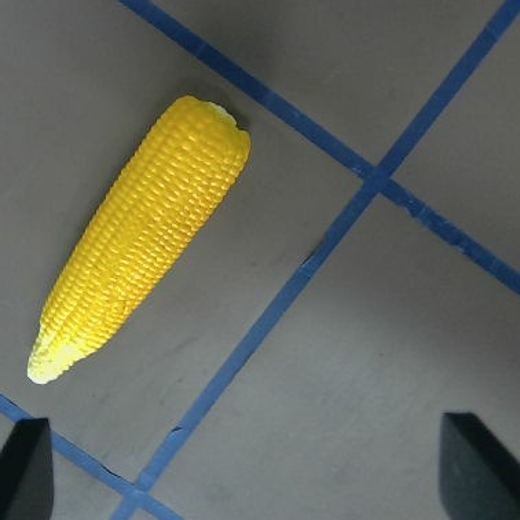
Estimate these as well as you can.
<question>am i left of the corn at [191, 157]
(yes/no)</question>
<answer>No</answer>
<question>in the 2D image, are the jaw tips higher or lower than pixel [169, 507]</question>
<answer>Higher</answer>
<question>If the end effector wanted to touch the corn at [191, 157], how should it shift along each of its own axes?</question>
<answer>Left 1.2 cm, then up 6.3 cm, then forward 15.5 cm</answer>
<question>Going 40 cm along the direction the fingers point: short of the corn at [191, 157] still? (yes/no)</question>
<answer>No</answer>
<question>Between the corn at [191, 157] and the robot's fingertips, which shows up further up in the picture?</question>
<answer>The corn at [191, 157]</answer>
